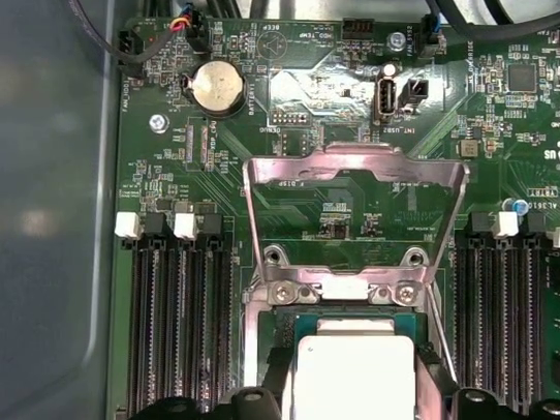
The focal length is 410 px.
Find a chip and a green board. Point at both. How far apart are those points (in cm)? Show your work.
Chip: pixel (522, 76), depth ≈ 16.7 cm
Green board: pixel (497, 97), depth ≈ 16.7 cm
Offset in the image plane ≈ 1.4 cm
Depth offset = 16.7 - 16.7 = 0.0 cm
Total distance = √(offset in the image plane² + depth offset²) = √(1.4² + 0.0²) = 1.4 cm
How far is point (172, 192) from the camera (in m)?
0.16
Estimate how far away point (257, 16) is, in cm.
17.9
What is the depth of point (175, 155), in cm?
16.2
